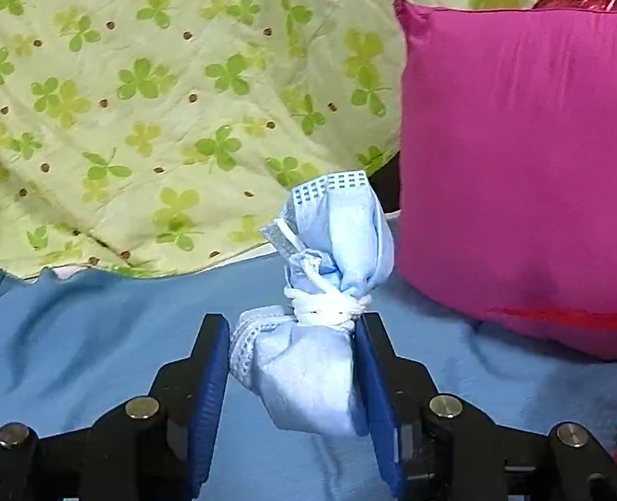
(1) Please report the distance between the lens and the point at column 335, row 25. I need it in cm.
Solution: The point at column 335, row 25 sits about 70.1 cm away.
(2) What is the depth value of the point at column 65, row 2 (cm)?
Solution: Estimated at 73.5 cm.
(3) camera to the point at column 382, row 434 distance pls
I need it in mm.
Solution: The depth is 85 mm.
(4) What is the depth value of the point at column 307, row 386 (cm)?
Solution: Roughly 10.3 cm from the viewpoint.
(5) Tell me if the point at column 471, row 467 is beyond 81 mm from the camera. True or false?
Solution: False
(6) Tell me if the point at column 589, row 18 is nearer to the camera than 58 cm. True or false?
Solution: True
